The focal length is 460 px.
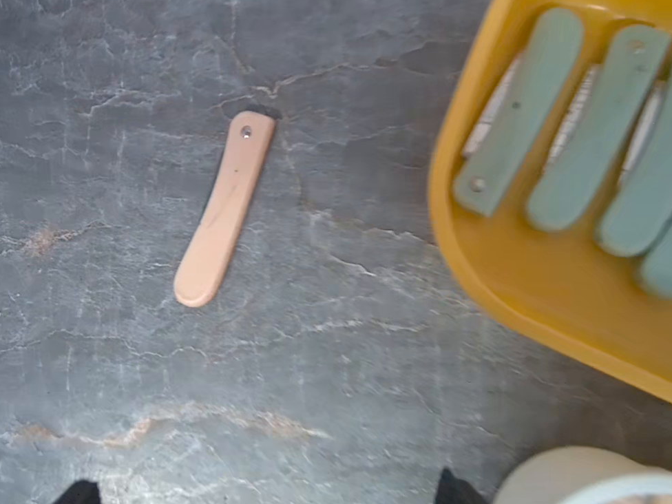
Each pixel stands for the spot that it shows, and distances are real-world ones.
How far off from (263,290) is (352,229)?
5.3 centimetres

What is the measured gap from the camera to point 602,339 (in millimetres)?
230

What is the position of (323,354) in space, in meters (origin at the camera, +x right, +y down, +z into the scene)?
(-0.008, 0.047, 0.232)

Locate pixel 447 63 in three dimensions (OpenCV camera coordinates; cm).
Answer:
(5.3, -8.7, 24.0)

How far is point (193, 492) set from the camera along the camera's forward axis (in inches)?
9.01

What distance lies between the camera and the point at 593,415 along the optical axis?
0.754 ft

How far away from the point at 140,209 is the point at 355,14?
0.147 metres

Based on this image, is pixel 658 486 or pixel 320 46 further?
pixel 320 46

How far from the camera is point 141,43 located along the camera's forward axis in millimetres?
242

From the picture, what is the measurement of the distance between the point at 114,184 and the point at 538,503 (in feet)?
0.790

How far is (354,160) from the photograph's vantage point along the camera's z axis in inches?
9.36

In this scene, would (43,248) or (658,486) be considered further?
(43,248)

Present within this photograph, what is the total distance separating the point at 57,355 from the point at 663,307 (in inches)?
11.66

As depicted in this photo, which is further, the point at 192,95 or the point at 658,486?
the point at 192,95

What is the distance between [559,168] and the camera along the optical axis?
9.07 inches

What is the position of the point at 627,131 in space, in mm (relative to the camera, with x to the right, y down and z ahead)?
(129, -51, 234)

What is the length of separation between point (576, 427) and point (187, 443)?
184mm

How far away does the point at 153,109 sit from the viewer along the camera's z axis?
240mm

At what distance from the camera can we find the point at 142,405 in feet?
0.759

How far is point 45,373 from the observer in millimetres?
233

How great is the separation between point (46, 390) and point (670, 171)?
12.59 inches
